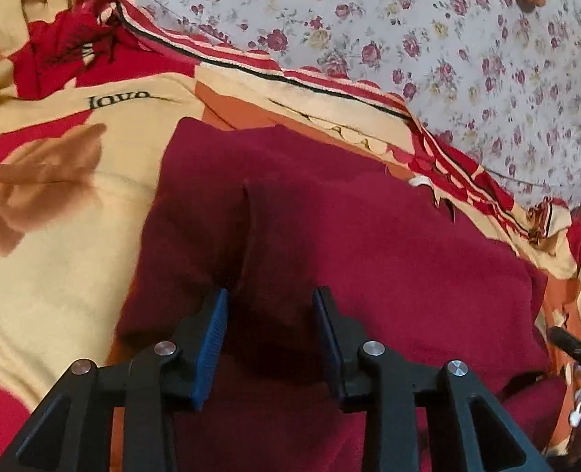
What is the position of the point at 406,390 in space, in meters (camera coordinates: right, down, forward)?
(0.029, 0.039, 0.060)

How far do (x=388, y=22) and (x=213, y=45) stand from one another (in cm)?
20.6

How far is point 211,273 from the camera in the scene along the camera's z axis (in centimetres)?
11.9

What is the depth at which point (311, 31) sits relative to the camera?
25.7cm

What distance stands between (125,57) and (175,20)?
2.78 inches

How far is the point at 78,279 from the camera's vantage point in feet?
0.368

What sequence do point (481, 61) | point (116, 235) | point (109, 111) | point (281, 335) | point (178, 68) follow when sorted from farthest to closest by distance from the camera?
point (481, 61) → point (178, 68) → point (109, 111) → point (116, 235) → point (281, 335)

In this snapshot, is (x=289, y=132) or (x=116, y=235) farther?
(x=289, y=132)

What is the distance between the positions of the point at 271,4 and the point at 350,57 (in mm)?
108

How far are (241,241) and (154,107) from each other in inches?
5.86

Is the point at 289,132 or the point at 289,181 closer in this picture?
the point at 289,181

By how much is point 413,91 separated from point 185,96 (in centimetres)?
26.8

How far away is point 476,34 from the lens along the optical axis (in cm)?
25.9

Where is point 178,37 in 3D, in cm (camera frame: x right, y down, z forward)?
(-11.8, -21.3, 23.6)

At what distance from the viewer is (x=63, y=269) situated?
0.110 m

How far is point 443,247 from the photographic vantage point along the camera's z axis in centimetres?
18.9

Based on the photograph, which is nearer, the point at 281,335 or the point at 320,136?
the point at 281,335

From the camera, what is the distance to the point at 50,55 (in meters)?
0.159

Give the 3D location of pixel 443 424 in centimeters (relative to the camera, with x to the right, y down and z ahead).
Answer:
(4.1, 5.0, 5.5)

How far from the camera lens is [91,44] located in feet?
0.619

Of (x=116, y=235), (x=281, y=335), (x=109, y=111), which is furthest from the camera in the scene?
(x=109, y=111)

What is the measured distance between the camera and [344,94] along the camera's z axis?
293mm

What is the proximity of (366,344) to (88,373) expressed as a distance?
0.081 m
